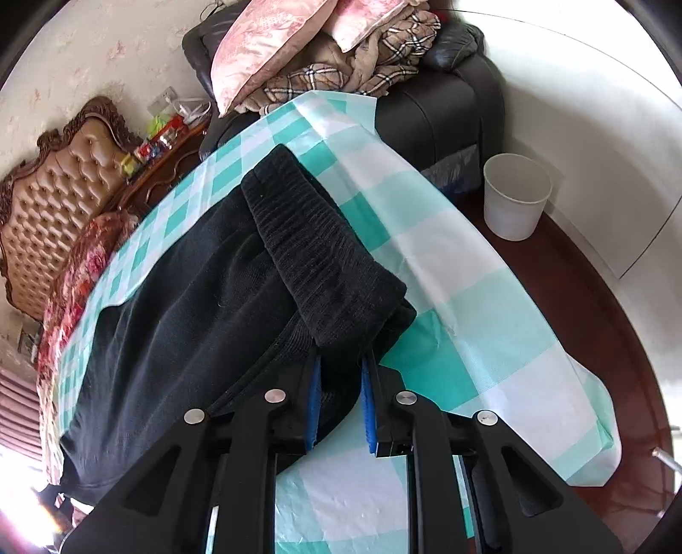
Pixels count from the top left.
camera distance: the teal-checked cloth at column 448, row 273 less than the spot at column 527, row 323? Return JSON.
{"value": false}
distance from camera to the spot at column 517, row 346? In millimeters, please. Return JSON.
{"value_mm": 116}
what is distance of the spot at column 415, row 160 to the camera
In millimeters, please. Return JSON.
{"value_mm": 617}
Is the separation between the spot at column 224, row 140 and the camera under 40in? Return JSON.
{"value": true}
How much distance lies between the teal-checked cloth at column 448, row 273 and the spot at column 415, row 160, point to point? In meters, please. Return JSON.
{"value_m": 0.579}
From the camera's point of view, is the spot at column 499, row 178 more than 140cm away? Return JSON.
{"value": false}
